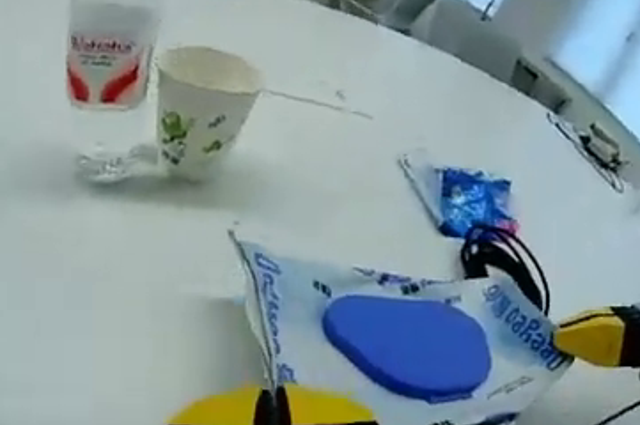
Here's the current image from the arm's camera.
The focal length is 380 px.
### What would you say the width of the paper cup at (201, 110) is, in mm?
61 mm.

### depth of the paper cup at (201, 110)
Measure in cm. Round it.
22 cm.

